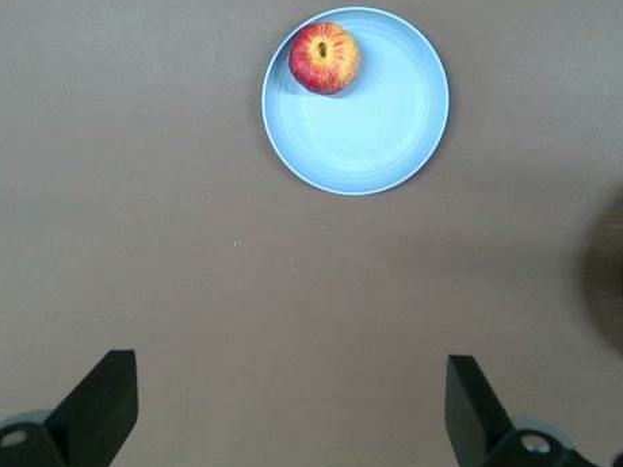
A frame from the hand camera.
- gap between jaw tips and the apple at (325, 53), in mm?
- 404 millimeters away.
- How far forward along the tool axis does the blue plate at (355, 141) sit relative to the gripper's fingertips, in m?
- 0.43 meters from the fingertips.
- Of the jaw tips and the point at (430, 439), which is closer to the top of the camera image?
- The jaw tips are nearer the top of the camera image than the point at (430, 439).
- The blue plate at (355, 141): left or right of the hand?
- Right, no doubt.
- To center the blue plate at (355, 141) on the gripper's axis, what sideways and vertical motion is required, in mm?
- The gripper should go 43 millimeters to the right and 76 millimeters up.
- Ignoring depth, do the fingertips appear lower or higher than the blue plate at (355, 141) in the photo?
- The fingertips are lower in the photo.
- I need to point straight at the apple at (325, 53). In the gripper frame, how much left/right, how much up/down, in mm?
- The in-plane displacement from the gripper axis to the apple at (325, 53) amounts to 10 millimeters to the right and 162 millimeters up.
